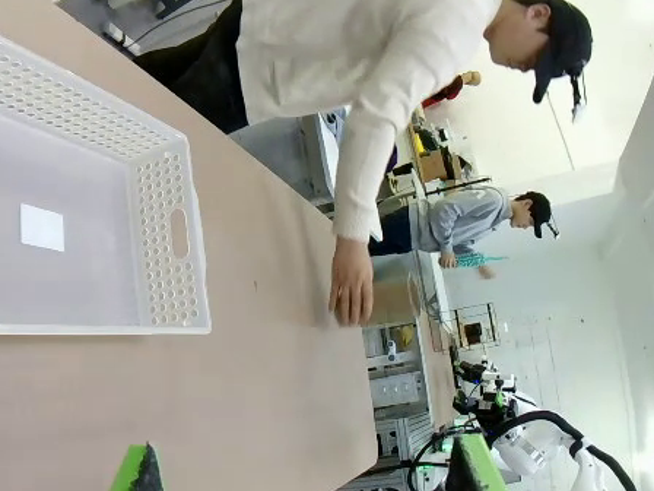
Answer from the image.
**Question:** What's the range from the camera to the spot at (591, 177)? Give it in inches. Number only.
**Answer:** 152.3

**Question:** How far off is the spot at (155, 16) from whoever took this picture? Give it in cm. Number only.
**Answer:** 246.1

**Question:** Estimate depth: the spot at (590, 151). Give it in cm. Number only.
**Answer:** 387.1

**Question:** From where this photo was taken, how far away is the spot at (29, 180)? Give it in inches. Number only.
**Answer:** 16.0

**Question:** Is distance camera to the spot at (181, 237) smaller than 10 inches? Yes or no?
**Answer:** No.

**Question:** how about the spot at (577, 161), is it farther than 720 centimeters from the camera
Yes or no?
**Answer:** No.

